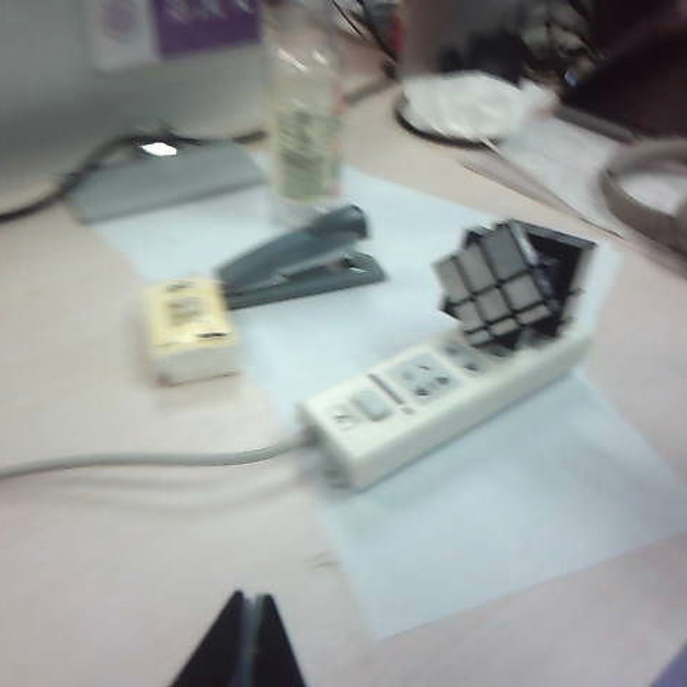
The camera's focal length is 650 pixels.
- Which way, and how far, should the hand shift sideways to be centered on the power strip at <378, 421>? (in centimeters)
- 4 centimetres to the right
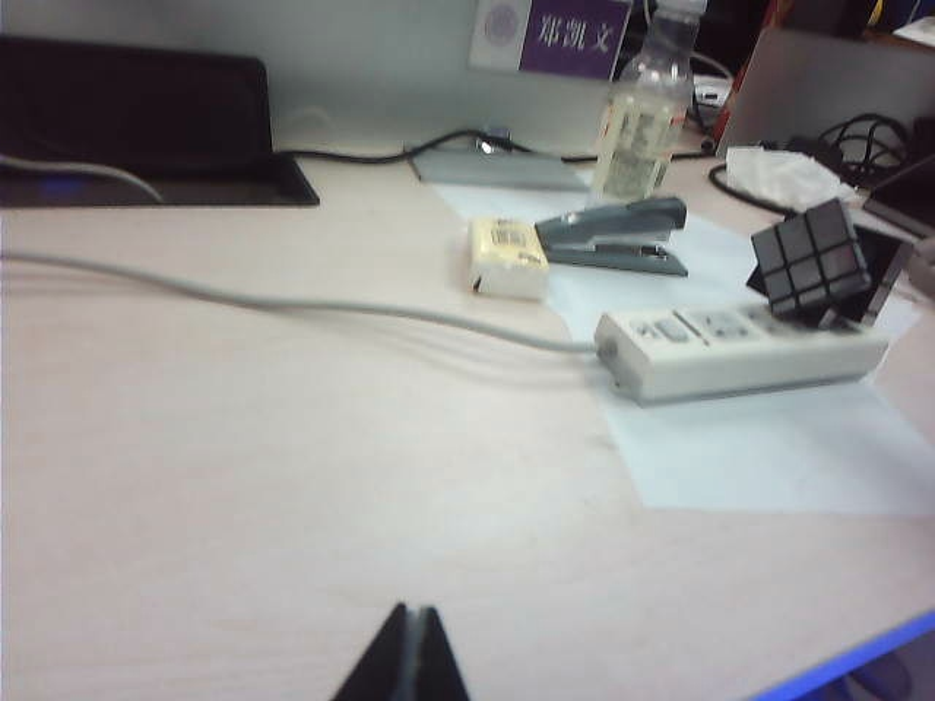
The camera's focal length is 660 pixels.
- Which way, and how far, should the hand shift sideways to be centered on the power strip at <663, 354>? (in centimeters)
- 11 centimetres to the right
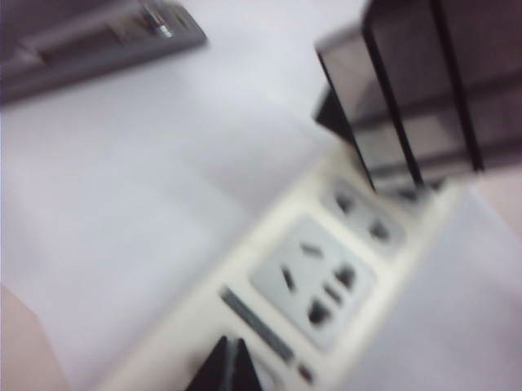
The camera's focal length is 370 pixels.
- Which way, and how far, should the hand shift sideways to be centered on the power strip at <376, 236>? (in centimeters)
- 5 centimetres to the right
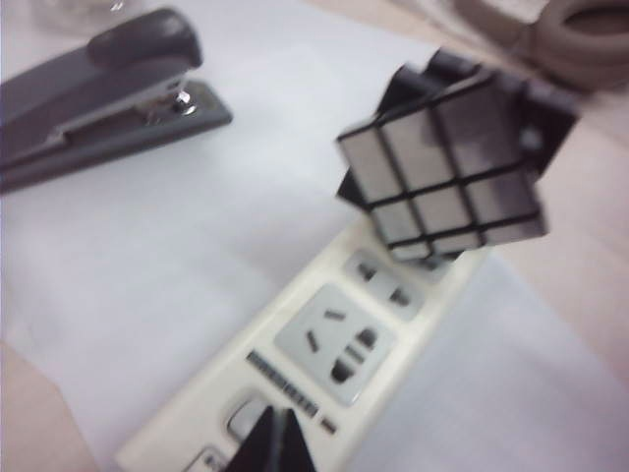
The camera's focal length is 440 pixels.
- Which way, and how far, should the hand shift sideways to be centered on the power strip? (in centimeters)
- 1 centimetre to the right
